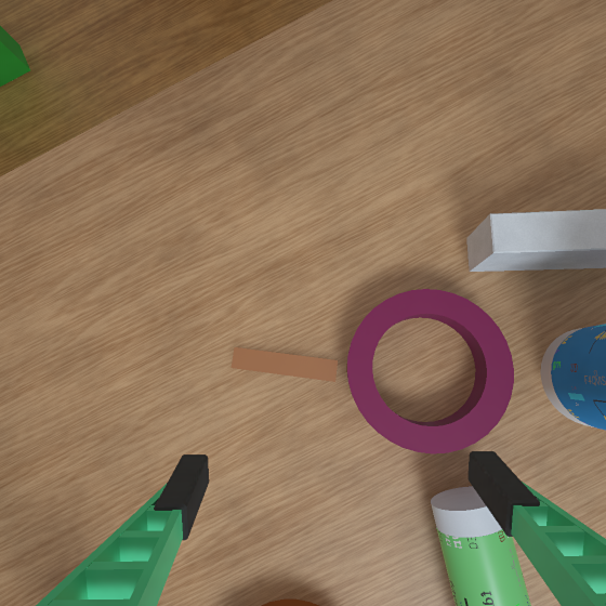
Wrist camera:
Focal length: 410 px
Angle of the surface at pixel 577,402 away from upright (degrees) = 0
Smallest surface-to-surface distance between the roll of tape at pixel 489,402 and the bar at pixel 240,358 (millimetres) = 7
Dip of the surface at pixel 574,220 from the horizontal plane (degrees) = 0
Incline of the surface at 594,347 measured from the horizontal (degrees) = 90
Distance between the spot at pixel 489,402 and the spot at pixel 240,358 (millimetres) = 178
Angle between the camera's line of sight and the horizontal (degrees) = 79
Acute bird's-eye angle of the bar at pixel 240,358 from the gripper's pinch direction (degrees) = 8
